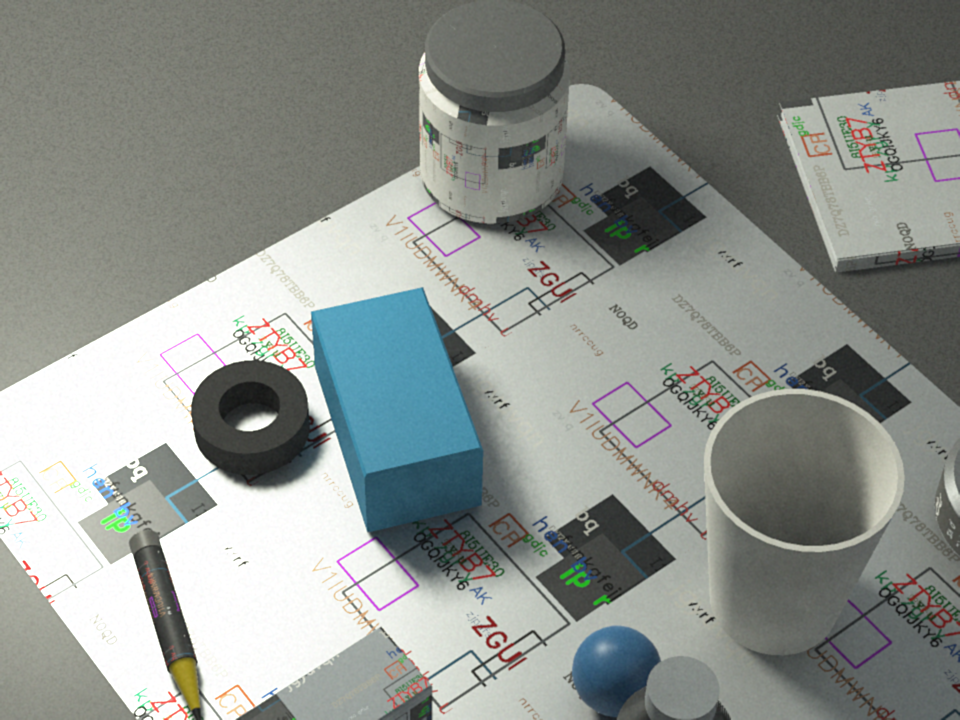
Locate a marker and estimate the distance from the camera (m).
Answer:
(167, 615), 1.042 m

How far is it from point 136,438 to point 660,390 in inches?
10.95

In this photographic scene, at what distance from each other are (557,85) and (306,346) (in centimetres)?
19.6

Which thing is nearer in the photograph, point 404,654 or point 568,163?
point 404,654

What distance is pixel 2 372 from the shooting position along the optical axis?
1.153 m

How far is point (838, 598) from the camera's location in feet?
3.316

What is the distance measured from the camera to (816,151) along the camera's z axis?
4.096 feet

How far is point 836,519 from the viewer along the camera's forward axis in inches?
41.38

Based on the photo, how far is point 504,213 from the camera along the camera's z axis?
3.972ft

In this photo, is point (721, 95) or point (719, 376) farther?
point (721, 95)

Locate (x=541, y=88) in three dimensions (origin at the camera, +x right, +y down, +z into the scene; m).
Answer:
(0.033, -0.145, 1.151)

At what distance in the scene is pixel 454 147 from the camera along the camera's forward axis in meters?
1.177

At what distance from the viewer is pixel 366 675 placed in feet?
3.273

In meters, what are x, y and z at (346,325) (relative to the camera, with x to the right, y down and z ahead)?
(-0.069, -0.018, 1.111)

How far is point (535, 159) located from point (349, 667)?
1.071ft

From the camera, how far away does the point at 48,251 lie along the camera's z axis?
1.207 m

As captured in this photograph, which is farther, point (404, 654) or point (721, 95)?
point (721, 95)

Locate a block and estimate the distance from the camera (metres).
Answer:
[397, 409], 1.078 metres

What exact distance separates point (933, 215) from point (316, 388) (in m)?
0.364
